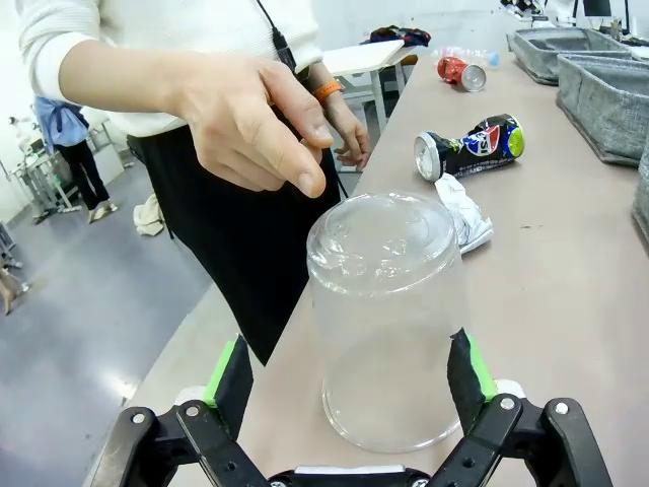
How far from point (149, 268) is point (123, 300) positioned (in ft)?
0.970

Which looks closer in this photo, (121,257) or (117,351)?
(117,351)

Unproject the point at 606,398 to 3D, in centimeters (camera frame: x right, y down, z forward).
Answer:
(15.7, 8.4, 15.2)

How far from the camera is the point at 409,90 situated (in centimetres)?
66.3

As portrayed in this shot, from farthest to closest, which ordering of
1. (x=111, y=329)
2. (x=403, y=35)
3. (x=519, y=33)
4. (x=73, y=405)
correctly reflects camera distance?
(x=403, y=35), (x=111, y=329), (x=73, y=405), (x=519, y=33)

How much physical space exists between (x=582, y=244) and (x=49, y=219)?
5064mm

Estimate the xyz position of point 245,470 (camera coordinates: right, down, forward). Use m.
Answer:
(-0.019, 0.051, 0.073)

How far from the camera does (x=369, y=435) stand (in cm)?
17.3

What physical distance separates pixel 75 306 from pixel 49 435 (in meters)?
1.002

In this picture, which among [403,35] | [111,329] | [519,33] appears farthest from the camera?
[403,35]

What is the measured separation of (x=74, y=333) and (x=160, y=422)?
2287mm

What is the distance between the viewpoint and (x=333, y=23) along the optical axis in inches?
125.98

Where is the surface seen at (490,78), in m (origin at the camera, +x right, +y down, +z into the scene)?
(0.336, -0.353, 0.652)

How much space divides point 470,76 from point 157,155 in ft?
1.762

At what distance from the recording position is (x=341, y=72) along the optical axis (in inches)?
40.48

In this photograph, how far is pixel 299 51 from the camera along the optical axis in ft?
1.644

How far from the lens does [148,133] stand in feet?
1.373

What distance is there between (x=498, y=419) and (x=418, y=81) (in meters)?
0.762

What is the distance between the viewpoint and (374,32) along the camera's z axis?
243.6cm

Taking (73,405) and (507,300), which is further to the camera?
(73,405)

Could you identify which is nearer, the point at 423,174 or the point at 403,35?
the point at 423,174

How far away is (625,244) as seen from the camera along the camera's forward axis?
23.2 centimetres

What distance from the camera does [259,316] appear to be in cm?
65.2
